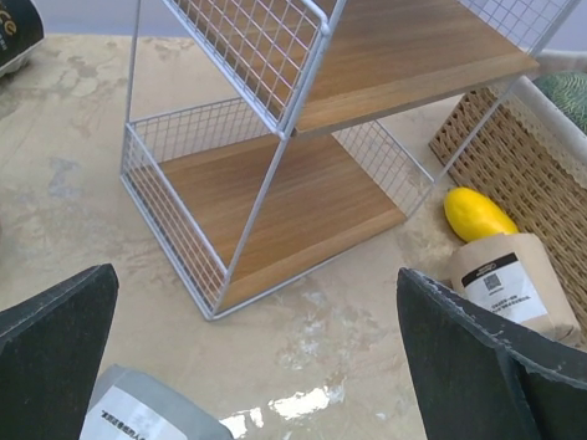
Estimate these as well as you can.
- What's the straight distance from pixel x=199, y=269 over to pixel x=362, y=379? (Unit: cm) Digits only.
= 19.1
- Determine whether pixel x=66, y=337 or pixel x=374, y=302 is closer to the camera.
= pixel x=66, y=337
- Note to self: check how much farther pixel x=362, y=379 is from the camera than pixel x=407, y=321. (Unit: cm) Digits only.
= 33.6
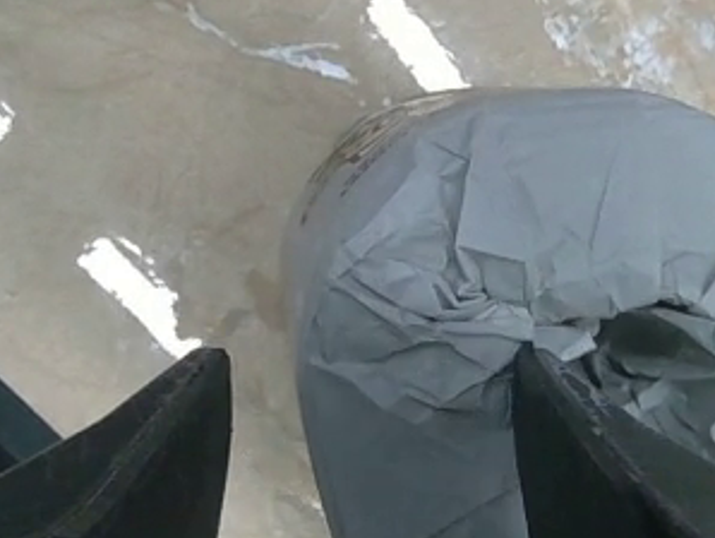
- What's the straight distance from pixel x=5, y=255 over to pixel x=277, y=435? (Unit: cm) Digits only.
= 8.7
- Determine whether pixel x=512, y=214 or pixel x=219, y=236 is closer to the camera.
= pixel x=512, y=214
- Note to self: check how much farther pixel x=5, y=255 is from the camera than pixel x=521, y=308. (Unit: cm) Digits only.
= 10.9
